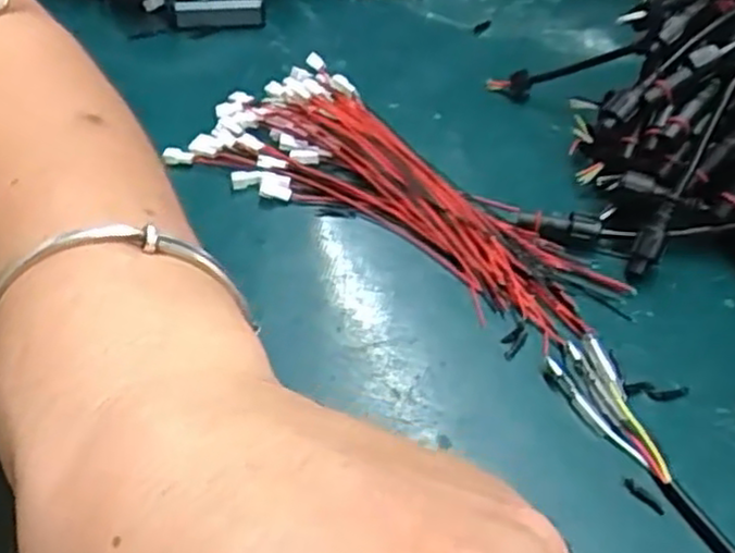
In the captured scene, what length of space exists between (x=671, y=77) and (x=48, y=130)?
23.4cm

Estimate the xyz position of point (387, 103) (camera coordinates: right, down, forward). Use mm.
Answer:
(10, -87, 387)

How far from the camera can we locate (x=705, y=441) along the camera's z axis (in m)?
0.250

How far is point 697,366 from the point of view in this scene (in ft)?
0.874

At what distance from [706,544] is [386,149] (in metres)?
0.201

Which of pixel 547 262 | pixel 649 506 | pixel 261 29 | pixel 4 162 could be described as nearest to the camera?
pixel 4 162

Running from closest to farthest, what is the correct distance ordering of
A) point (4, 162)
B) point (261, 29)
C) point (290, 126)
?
point (4, 162) < point (290, 126) < point (261, 29)

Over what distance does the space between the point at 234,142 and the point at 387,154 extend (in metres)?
0.074

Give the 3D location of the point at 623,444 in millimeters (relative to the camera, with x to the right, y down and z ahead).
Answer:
(82, 54, 245)

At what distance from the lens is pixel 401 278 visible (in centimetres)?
30.6

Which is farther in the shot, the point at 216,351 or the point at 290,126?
the point at 290,126

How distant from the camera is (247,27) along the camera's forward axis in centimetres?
43.7

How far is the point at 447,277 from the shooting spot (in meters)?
0.302

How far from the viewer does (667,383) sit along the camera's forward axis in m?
0.262

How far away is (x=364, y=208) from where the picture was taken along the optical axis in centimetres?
32.7

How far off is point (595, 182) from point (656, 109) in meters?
0.040

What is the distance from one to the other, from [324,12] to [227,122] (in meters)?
0.132

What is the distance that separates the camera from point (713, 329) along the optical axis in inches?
11.02

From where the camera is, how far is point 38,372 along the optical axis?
0.145 m

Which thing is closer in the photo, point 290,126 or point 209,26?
point 290,126

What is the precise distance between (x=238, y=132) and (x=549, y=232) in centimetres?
15.2

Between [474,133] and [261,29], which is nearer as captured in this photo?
[474,133]

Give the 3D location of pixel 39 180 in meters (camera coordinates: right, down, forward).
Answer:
(-0.083, -0.025, 0.195)
